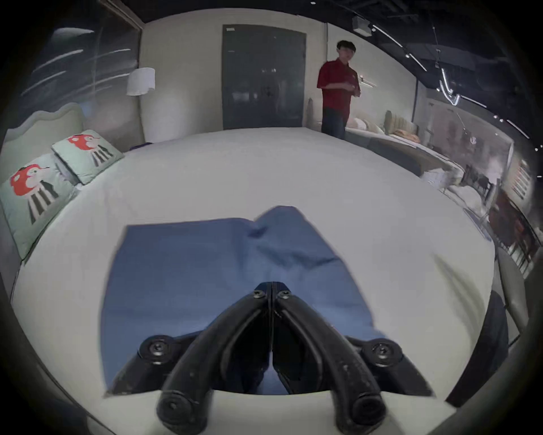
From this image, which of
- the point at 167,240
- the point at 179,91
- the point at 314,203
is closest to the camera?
the point at 167,240

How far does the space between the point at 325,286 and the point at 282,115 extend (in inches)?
118.58

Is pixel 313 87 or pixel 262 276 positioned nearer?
pixel 262 276

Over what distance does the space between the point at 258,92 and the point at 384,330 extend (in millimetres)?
2984

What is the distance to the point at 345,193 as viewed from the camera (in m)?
0.297

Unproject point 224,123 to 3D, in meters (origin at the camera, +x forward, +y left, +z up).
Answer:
(2.286, 0.775, 1.549)

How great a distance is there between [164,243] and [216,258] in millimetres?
80

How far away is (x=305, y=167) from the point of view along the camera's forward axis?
1.302 ft

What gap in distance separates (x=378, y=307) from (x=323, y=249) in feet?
0.296

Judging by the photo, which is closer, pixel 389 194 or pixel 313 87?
pixel 389 194

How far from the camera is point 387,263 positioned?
0.532ft

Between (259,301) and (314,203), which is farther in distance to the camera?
(314,203)

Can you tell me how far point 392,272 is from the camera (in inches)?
5.96

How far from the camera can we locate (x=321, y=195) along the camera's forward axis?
28.2 centimetres

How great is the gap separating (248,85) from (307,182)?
8.861ft

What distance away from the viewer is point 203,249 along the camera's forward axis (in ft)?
0.572

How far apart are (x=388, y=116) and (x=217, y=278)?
15.731ft

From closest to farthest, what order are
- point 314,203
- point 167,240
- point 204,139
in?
1. point 167,240
2. point 314,203
3. point 204,139

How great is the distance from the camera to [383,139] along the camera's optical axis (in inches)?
54.22

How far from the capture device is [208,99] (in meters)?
1.957

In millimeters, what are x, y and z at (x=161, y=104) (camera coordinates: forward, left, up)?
(1708, 1705, 1762)

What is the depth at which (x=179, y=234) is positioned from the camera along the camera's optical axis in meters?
0.191

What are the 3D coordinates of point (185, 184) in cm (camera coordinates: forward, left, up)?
(30.9, 18.5, 7.2)
